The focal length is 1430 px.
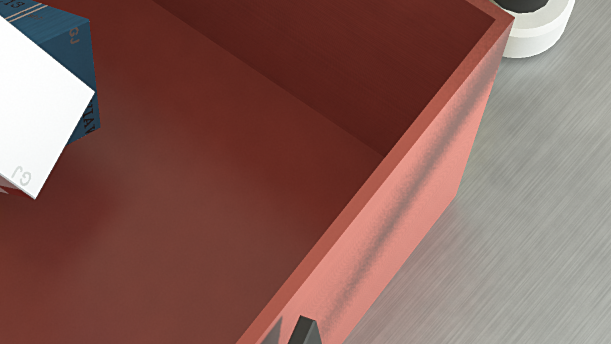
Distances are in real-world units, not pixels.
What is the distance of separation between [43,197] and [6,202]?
0.076 feet

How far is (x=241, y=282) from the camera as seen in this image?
88.1cm

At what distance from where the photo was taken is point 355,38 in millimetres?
823

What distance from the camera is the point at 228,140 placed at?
0.92 m

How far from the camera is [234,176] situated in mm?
911

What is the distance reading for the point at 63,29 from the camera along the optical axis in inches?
31.68

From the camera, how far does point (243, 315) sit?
34.35 inches

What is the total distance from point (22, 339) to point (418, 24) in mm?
308

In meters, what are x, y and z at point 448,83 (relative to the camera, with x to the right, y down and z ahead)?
(0.070, -0.043, 0.699)

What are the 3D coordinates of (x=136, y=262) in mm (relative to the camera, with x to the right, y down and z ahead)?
(-105, 56, 884)

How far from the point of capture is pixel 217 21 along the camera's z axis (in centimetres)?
92.4

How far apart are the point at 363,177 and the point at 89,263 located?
18.2 cm

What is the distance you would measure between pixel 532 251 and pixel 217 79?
0.23 metres

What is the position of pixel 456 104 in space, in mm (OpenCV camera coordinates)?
(76, -34, 719)

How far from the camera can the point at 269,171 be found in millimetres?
914

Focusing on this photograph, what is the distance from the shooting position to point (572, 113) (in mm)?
944
